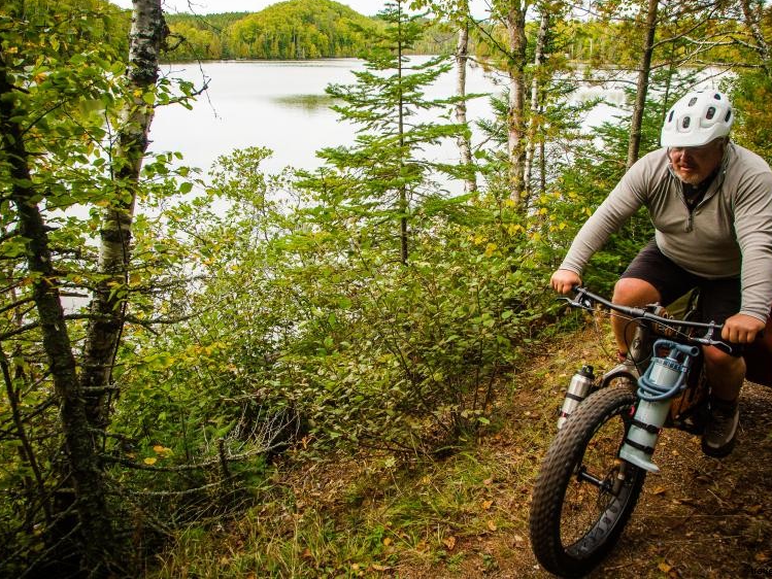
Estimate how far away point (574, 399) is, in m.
2.586
